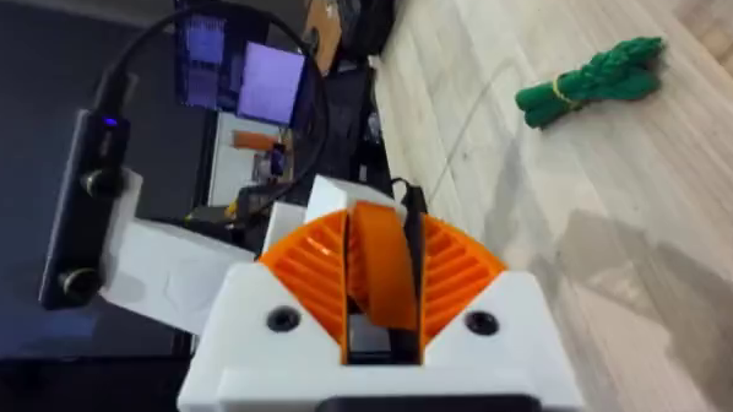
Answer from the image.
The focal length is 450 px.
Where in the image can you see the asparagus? [587, 77]
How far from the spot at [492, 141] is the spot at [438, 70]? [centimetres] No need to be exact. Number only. 15
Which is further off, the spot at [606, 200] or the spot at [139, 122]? spot at [139, 122]
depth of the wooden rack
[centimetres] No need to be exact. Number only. not in frame
